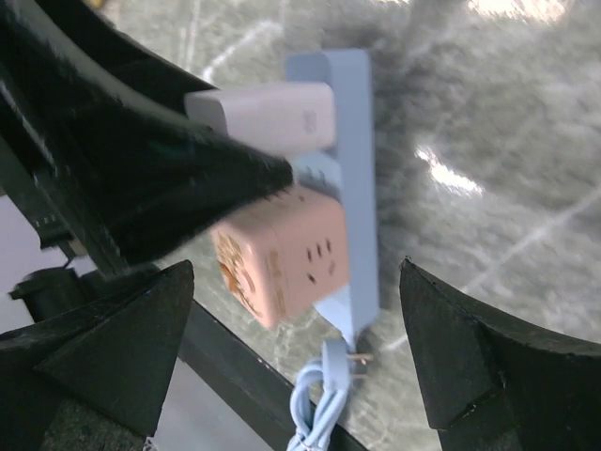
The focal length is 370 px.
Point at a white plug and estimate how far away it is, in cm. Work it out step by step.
Location: (285, 119)
Endpoints: (257, 86), (265, 152)
Size in pixels = √((265 − 257)² + (152 − 86)²) = 66 px
Actual size ≈ 3.0 cm
Depth = focal length × actual size / size in pixels = 370 × 3.0 / 66 = 16.8 cm
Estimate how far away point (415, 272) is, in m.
0.125
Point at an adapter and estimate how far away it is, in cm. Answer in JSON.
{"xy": [283, 256], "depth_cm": 17.6}
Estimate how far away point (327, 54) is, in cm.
17.1
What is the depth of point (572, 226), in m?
0.174
